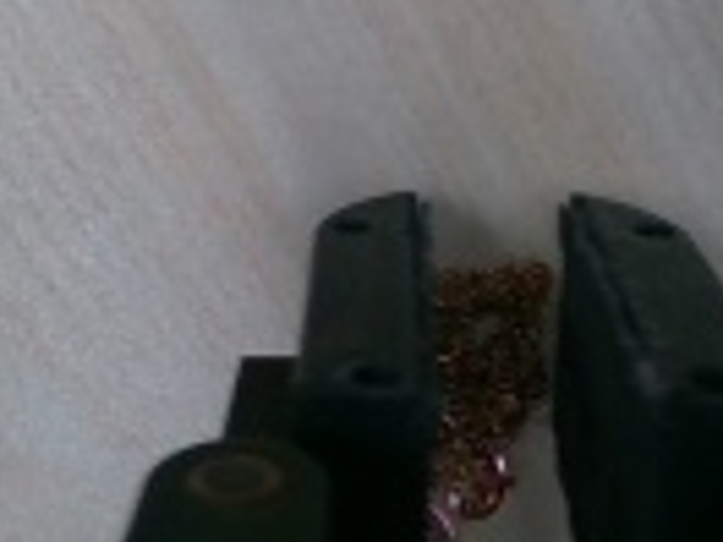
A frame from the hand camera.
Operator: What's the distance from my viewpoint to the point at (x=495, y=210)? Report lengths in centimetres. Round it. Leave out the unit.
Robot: 11
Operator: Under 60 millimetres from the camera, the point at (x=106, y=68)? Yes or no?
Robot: no
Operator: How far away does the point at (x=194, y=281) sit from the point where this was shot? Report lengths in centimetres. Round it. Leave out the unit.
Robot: 11
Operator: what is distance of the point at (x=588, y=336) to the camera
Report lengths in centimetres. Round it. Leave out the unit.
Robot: 8
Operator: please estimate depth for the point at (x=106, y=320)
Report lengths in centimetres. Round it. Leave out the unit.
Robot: 11
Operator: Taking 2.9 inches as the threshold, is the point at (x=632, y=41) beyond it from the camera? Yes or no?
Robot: yes
